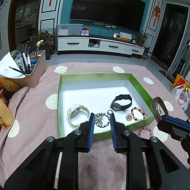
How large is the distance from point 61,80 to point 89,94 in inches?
4.38

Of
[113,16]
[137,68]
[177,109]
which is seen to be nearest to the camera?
[177,109]

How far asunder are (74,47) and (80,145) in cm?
181.3

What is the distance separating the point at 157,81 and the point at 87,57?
1.409 meters

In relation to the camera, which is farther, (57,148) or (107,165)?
(107,165)

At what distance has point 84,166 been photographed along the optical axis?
6.48 inches

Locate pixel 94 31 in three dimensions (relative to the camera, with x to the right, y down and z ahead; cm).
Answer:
(-3.3, -140.1, 165.5)

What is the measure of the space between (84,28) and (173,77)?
2.333 m

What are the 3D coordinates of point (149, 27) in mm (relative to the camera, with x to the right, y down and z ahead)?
(1449, -1849, 1627)

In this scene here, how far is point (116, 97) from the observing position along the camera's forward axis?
0.277 meters

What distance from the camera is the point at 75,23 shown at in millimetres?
1434

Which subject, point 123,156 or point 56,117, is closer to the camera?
point 123,156

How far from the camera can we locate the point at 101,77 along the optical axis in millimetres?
326

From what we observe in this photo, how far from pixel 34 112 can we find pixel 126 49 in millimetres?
2110

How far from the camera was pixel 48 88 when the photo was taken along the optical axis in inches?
12.88

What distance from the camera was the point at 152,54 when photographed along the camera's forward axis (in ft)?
7.525

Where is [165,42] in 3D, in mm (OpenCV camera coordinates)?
(2187, -1645, 1835)

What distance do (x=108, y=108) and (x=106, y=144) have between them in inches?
4.87

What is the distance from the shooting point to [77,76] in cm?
29.7

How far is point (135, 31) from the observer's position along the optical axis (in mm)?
1740

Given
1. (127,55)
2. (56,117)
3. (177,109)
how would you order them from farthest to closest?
(127,55)
(177,109)
(56,117)

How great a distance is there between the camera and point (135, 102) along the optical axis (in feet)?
1.076

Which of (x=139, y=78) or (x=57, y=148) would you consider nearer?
(x=57, y=148)
